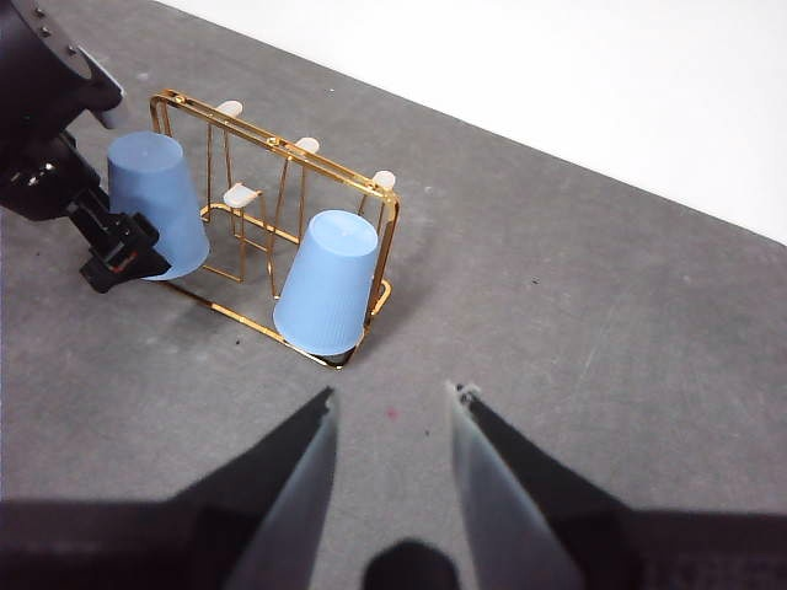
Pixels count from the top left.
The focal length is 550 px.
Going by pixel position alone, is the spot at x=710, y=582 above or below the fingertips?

below

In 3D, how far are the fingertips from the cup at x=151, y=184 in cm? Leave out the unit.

37

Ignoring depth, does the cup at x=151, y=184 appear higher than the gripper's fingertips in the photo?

yes

